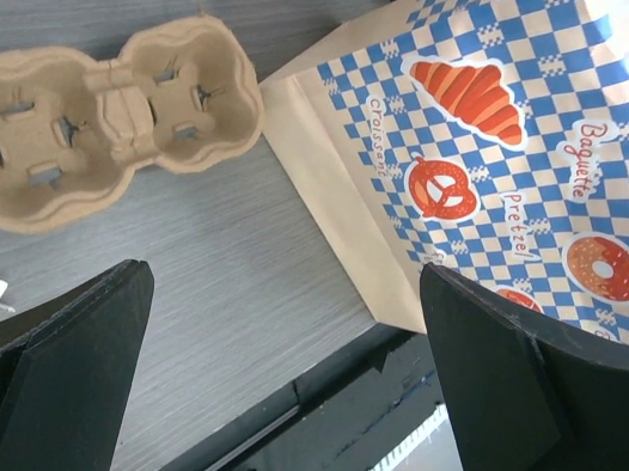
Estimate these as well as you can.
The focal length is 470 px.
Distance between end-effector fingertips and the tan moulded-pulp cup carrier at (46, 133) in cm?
24.4 cm

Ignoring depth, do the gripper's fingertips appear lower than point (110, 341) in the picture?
No

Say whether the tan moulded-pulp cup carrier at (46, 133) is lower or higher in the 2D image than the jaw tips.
Higher

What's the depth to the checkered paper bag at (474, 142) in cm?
27.9 cm

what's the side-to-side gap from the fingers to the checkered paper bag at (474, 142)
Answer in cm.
Right by 11.1 cm

